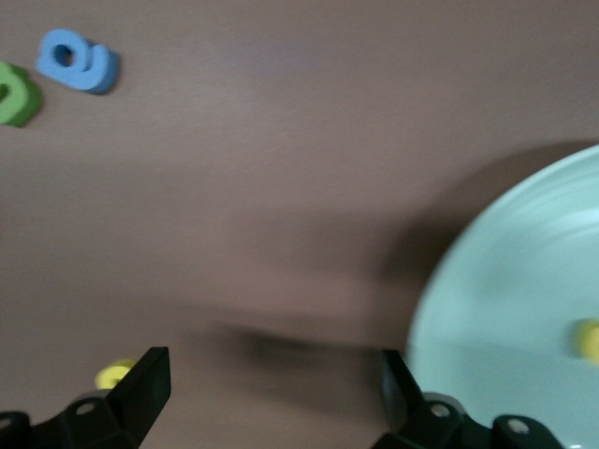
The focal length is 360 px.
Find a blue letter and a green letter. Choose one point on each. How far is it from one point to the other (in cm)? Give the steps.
Blue letter: at (77, 63), depth ≈ 17.0 cm
Green letter: at (17, 94), depth ≈ 17.6 cm
Gap across the image ≈ 3.5 cm
Depth gap = 17.6 - 17.0 = 0.6 cm
Distance = √(gap across the image² + depth gap²) = √(3.5² + 0.6²) = 3.6 cm
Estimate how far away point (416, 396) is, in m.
0.114
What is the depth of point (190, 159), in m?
0.181
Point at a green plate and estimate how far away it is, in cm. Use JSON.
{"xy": [505, 308], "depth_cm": 17.1}
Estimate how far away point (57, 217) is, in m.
0.193
